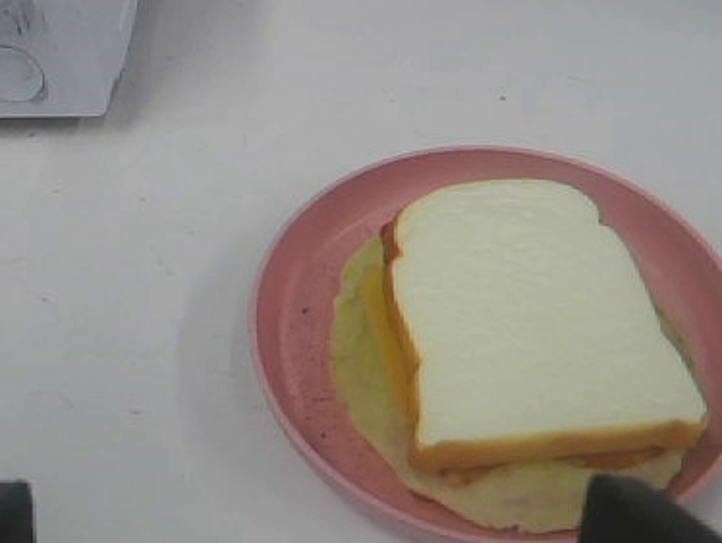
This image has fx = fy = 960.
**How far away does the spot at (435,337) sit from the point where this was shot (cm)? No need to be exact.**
The spot at (435,337) sits about 38 centimeters away.

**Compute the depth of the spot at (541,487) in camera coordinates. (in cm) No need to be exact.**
Maybe 36 centimeters.

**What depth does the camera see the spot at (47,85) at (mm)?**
It's roughly 500 millimeters from the lens.

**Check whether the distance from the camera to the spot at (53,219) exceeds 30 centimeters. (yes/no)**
Yes.

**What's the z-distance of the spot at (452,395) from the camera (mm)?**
Somewhere near 359 millimeters.

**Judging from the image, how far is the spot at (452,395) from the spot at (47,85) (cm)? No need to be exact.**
Roughly 28 centimeters in a straight line.

